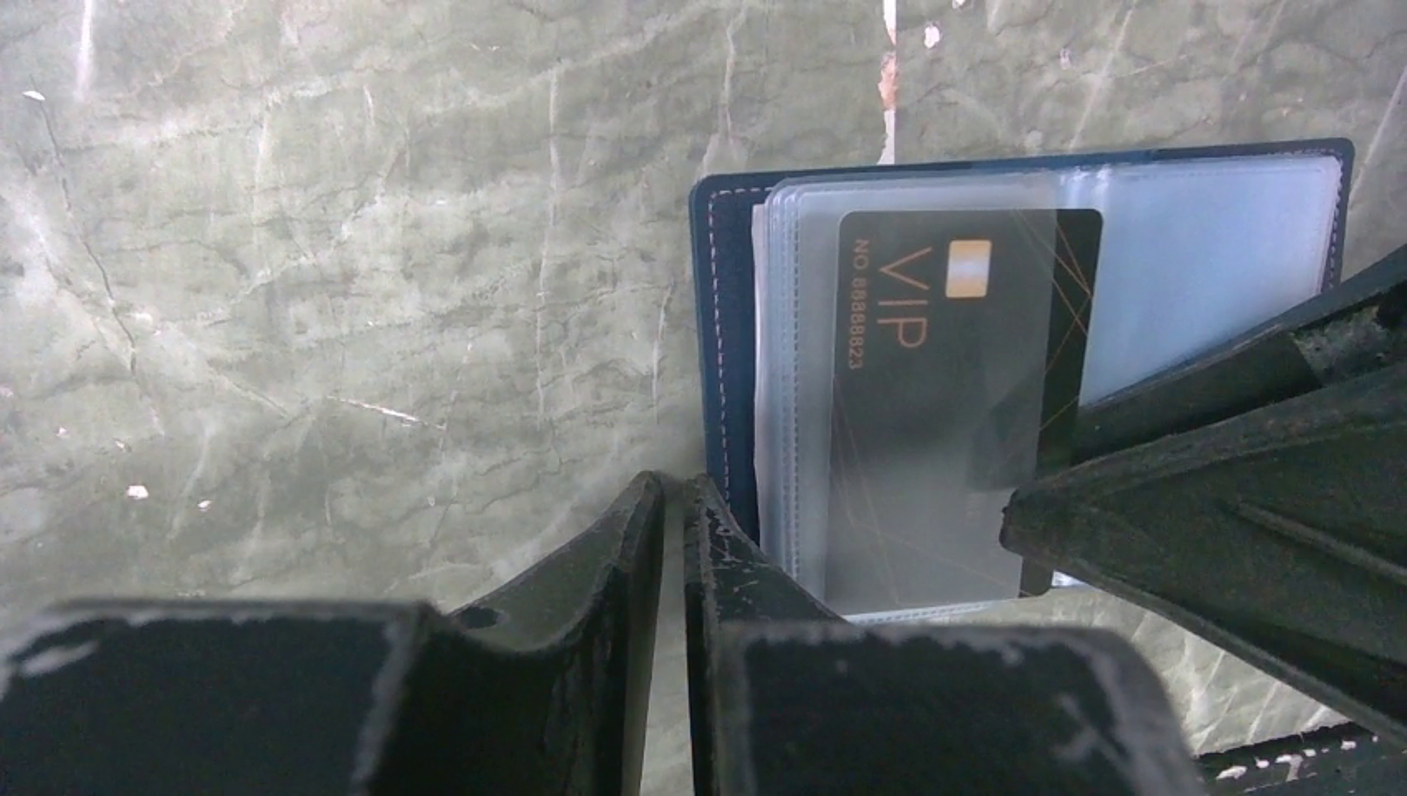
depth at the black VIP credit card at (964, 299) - 14.2 centimetres
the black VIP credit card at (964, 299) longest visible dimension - 8.4 centimetres
